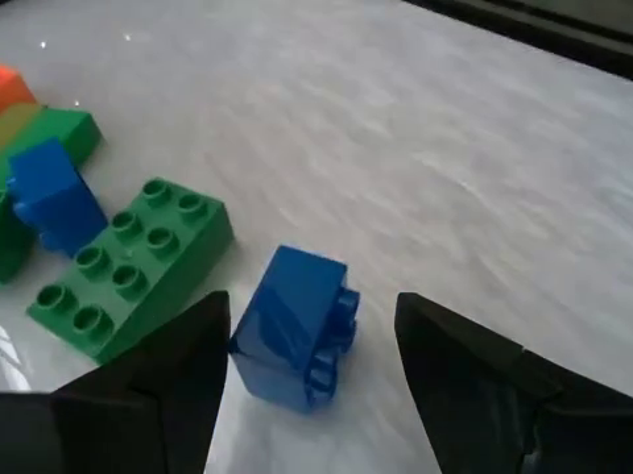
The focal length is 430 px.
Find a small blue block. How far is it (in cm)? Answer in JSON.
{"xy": [292, 331], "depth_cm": 10.3}
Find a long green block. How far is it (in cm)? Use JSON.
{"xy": [129, 267], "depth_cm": 13.1}
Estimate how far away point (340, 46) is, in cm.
23.6
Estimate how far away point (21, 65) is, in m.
0.273
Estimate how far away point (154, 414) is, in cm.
5.9
